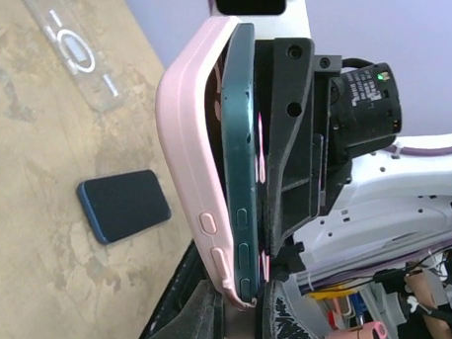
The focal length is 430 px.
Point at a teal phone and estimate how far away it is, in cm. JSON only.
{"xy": [240, 154], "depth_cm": 10.0}
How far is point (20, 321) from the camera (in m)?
0.334
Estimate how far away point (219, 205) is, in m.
0.106
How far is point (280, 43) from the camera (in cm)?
22.5
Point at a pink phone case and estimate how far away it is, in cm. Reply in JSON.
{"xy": [188, 145], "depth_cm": 9.7}
